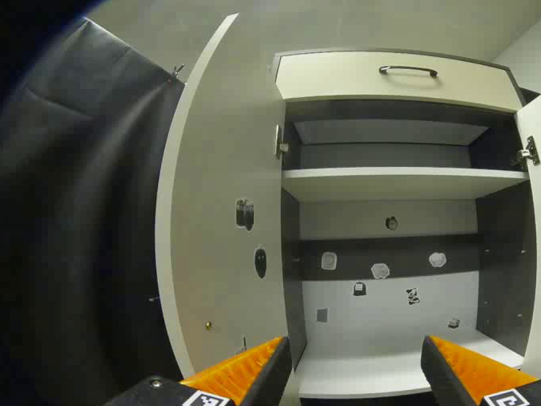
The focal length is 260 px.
more distant of the white two-door shoe cabinet located at <395, 184> / the point at <389, 39>: the point at <389, 39>
extra camera distance the point at <348, 69> compared to the point at <238, 370>: 13 inches
sensor-to-point at <534, 192> distance: 11 inches
proximity winner the point at <387, 36> vs the point at <229, 397>: the point at <229, 397>
the point at <351, 274> depth estimate: 24 inches
distance the point at <387, 36> to the white two-door shoe cabinet located at <395, 184>: 69 inches
